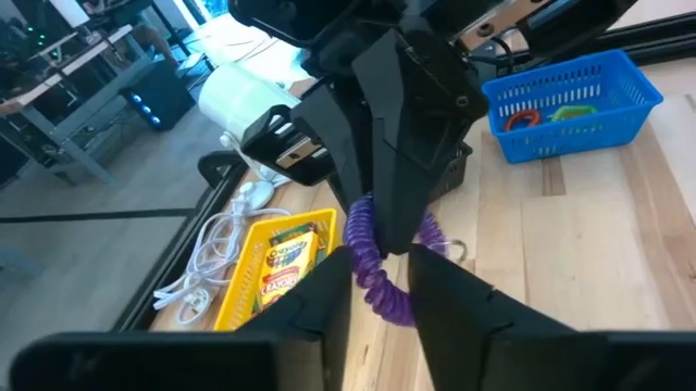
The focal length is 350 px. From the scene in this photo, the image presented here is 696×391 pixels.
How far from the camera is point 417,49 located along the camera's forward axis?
0.423 ft

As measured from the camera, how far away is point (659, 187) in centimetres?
33.2

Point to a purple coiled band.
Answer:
(375, 272)

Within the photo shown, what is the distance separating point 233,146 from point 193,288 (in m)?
0.208

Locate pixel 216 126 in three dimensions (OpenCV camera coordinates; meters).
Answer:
(-1.127, -0.613, 2.972)

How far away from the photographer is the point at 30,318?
2.073m

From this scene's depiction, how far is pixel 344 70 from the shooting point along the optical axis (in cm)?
16.5

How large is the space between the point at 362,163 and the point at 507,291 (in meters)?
0.247

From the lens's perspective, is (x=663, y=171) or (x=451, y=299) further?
(x=663, y=171)

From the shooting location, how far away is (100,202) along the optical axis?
2820 mm

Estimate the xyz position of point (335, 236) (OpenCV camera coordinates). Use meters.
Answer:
(-0.016, 0.040, 0.378)

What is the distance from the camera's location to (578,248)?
1.055ft

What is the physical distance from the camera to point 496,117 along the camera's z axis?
449 millimetres

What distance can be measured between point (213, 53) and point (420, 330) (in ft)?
15.069

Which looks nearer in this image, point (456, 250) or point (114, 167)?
point (456, 250)

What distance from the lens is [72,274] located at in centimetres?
223.5

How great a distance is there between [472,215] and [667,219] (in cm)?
16.7

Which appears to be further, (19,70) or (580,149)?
(19,70)

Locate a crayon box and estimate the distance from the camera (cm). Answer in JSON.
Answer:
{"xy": [285, 261], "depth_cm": 38.7}
